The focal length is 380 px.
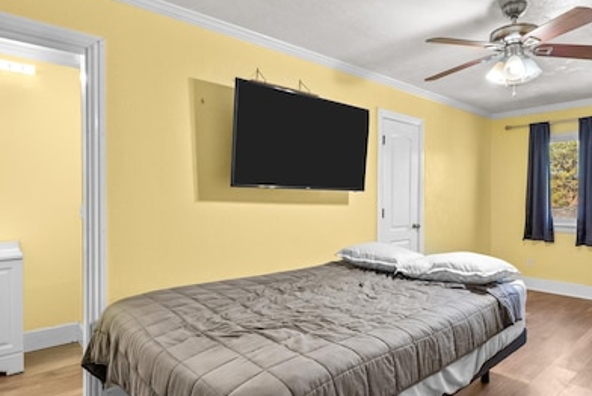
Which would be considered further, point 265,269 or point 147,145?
point 265,269

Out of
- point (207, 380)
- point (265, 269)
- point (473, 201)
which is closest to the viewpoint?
point (207, 380)

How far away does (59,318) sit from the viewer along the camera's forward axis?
3.71 meters

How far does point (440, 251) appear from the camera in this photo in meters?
4.54

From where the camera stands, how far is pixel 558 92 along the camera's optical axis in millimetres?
4071

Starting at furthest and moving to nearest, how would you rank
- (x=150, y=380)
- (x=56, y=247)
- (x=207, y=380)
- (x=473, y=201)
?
1. (x=473, y=201)
2. (x=56, y=247)
3. (x=150, y=380)
4. (x=207, y=380)

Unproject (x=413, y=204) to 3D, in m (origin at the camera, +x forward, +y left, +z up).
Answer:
(4.25, -1.36, -0.08)

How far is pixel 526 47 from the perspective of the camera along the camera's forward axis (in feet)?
7.45

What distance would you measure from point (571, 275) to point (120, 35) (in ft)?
17.5

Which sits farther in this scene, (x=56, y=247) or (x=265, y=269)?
(x=56, y=247)

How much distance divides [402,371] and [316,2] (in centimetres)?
221

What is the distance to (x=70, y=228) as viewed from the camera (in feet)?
12.5

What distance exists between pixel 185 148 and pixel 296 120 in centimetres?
87

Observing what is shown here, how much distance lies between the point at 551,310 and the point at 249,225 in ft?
11.4

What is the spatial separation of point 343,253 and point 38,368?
7.91 feet

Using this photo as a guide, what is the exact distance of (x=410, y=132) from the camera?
4.20 meters

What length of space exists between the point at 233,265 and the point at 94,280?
876 mm

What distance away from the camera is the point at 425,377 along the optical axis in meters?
1.69

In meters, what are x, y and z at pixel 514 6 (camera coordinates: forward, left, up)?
(2.19, -1.36, 1.19)

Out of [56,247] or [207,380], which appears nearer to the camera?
[207,380]

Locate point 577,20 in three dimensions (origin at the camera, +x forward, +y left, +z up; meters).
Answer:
(1.74, -1.43, 0.91)

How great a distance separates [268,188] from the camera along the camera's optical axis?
122 inches

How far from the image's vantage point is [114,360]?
2.10 m
